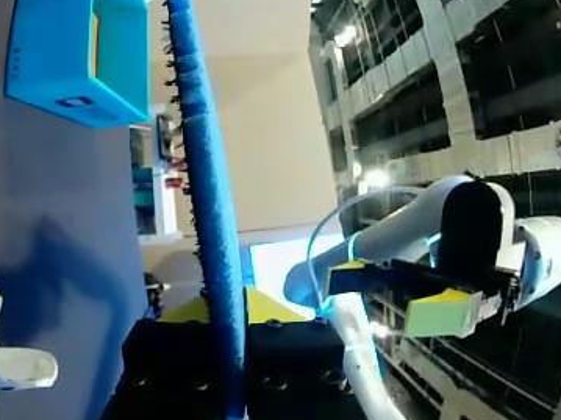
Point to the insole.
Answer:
[207, 202]

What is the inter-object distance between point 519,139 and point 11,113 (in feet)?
15.912

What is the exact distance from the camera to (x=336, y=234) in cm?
238.8

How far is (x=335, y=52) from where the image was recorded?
6.986 meters

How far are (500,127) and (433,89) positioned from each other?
153.0 cm

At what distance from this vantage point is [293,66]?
263.8cm

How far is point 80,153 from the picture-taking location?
1.942 ft

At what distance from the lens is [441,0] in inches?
157.78

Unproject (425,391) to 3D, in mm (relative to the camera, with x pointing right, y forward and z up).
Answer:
(3123, 5734, -3883)

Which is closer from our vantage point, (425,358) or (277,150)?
(277,150)

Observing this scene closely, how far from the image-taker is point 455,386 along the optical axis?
4917 millimetres

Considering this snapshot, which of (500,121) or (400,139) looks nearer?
(500,121)

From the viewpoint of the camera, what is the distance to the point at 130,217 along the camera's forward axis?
0.937 metres

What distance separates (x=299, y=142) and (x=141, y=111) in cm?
195.2

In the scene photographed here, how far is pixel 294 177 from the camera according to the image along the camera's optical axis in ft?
8.226

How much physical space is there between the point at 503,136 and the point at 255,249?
382.6 cm

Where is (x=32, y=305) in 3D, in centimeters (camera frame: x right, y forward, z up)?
(-35.2, 37.0, -15.7)

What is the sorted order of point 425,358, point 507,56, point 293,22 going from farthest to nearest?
point 425,358, point 507,56, point 293,22
